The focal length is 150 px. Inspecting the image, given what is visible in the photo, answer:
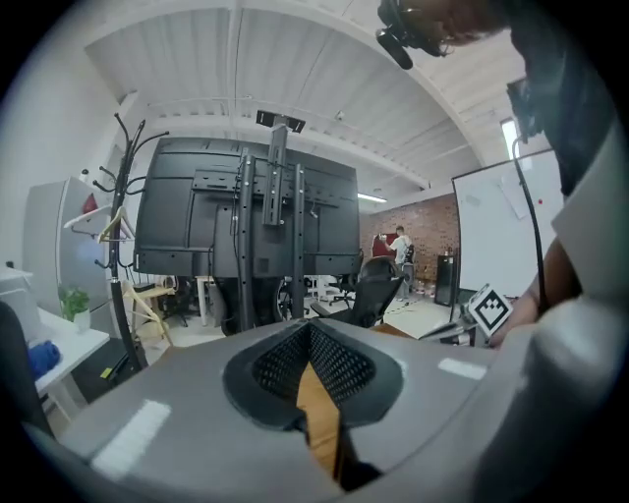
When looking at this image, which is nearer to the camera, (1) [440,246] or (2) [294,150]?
(2) [294,150]

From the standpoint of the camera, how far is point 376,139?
2.038 metres

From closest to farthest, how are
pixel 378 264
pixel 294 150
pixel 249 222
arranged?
pixel 249 222 < pixel 294 150 < pixel 378 264

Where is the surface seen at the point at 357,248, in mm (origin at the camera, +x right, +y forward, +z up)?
(259, 861, 13)

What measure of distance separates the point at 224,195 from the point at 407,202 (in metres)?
4.614

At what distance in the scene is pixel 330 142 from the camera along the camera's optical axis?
2055mm

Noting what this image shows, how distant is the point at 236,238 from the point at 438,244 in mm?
4313

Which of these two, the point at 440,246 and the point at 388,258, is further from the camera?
the point at 440,246

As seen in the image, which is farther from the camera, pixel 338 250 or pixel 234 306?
pixel 234 306

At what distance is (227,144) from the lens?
1.904 feet

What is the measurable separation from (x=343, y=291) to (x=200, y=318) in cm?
286.4

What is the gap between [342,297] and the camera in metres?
3.072

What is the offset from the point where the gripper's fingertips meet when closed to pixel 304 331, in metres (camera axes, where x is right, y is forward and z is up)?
(-0.015, -0.009, -0.007)

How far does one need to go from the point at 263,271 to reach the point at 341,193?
60.7 cm

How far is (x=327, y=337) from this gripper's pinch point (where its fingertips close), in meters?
0.021

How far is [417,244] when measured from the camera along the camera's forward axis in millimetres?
3557

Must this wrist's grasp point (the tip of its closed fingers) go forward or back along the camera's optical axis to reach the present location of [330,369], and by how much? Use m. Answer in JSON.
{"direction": "back", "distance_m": 0.025}

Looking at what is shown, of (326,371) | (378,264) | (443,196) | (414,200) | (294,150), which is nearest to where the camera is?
(326,371)

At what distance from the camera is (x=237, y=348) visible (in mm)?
66

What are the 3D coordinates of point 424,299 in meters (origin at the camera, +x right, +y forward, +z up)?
(2.756, 3.110, -1.224)

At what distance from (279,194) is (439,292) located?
3.954 m

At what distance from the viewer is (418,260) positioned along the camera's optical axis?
347.8cm

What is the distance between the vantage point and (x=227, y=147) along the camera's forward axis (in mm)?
578

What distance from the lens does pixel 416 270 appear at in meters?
3.486

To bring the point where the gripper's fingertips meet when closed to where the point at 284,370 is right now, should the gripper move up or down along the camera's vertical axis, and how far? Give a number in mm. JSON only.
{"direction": "down", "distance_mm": 26}

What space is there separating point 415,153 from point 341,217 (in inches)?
111.74

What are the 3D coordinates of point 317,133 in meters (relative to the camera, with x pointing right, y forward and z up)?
(0.067, 1.971, 1.842)
